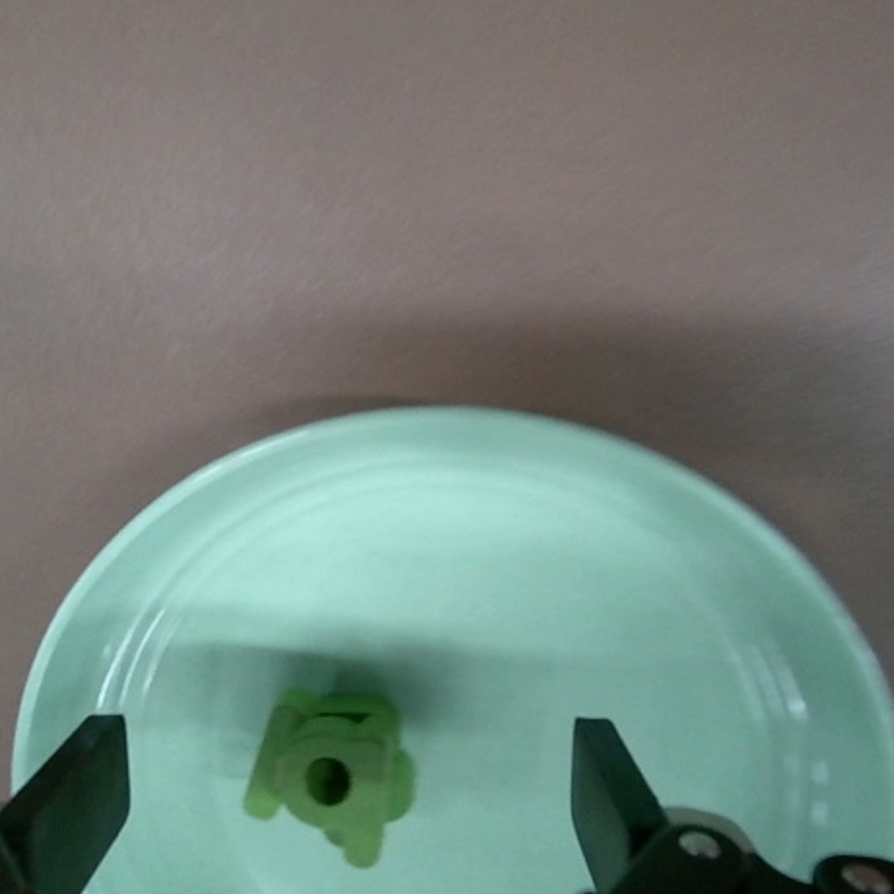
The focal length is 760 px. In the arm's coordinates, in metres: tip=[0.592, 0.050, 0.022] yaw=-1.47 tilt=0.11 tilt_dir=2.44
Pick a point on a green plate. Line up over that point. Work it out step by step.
Green plate: at (510, 574)
Where the gripper would land: (349, 759)
Error right in the image ~ 0.037 m
Error up in the image ~ 0.034 m
Image right, in the arm's axes = (cos(yaw), sin(yaw)) = (cos(-1.47), sin(-1.47)) = (0.101, -0.995)
Image up, in the arm's axes = (-sin(yaw), cos(yaw)) = (0.995, 0.101)
Move = error right * image right + error up * image up = 0.037 * (0.101, -0.995) + 0.034 * (0.995, 0.101) = (0.038, -0.033) m
Target = tip + move = (0.592, 0.050) + (0.038, -0.033) = (0.630, 0.017) m
Length of the move = sqrt(0.038**2 + (-0.033)**2) = 0.050 m
Lined up before the move (within 0.02 m)? 0.050 >= 0.02, so no
